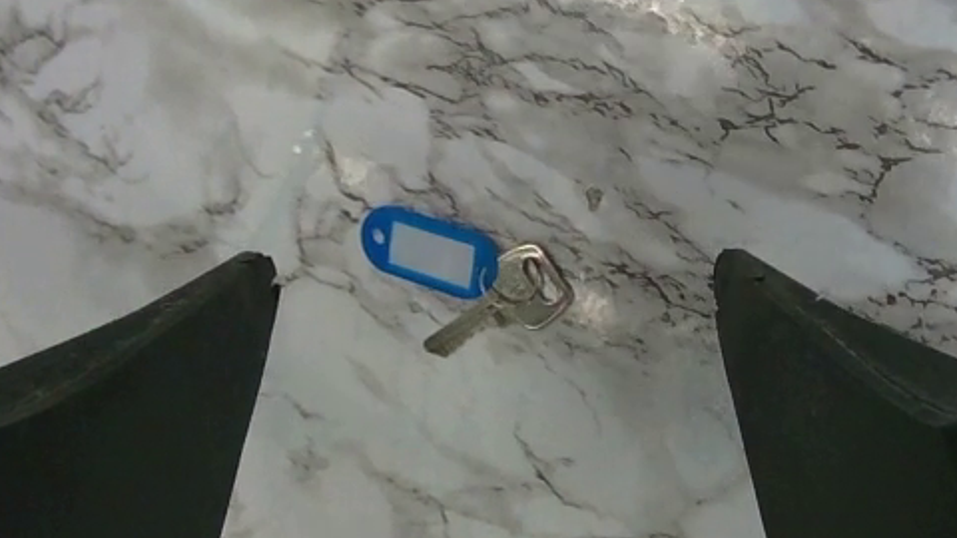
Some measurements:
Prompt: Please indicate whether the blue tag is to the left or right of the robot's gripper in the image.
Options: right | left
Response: left

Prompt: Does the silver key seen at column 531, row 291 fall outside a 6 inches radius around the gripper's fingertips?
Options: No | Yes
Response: No

